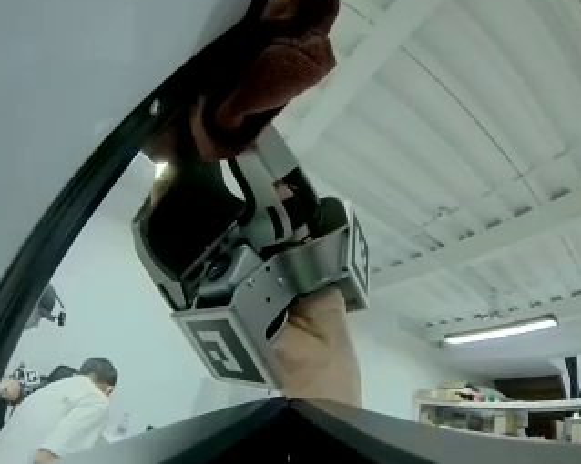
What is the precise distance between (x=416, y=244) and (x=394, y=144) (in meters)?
0.99

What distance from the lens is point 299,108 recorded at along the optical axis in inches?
57.59

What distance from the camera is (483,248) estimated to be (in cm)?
170.4

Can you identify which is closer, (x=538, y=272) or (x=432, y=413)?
(x=538, y=272)

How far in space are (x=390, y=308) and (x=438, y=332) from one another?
0.85 meters

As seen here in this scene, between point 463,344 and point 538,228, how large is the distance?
2.43 m

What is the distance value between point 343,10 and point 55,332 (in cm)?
276.1

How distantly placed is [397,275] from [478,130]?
1485 millimetres

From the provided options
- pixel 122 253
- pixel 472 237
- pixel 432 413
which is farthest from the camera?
pixel 432 413

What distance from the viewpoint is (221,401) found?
5.413 feet

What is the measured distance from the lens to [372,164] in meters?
1.65

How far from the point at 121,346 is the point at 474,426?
390.5cm

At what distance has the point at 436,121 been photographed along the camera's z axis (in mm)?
1282

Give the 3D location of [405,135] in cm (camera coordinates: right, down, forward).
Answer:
(62.2, -53.5, 141.4)

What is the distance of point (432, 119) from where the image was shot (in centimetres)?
128.0

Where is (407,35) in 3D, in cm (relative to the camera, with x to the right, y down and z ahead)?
(48.6, -84.3, 99.5)

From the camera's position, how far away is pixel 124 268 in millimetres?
2142

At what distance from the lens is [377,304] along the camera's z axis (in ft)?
9.99

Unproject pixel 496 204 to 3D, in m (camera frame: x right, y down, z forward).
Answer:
(1.337, -0.200, 1.554)

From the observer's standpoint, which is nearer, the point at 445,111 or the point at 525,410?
the point at 445,111

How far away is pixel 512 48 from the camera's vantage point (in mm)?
861

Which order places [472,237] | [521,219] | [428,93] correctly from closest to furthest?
[428,93] → [521,219] → [472,237]
